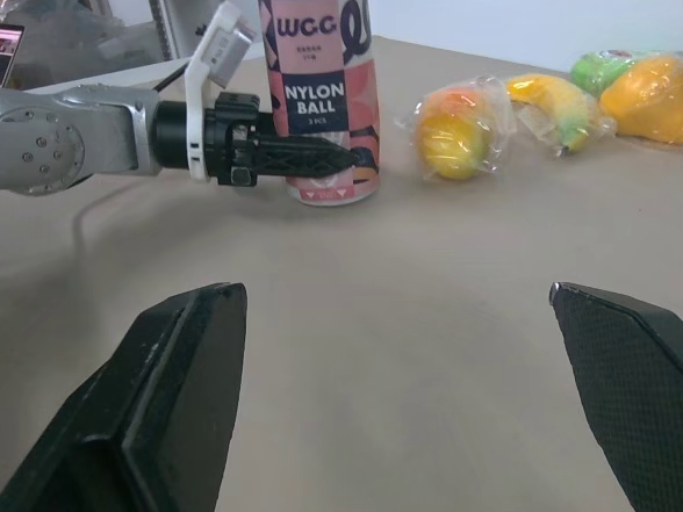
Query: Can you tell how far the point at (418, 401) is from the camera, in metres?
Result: 0.19 m
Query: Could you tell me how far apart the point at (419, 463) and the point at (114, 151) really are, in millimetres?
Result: 271 mm
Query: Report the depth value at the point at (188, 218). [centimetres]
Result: 33 cm
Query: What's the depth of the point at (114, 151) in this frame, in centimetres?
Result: 31 cm
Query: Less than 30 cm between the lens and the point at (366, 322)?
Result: yes
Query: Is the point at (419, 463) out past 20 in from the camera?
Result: no
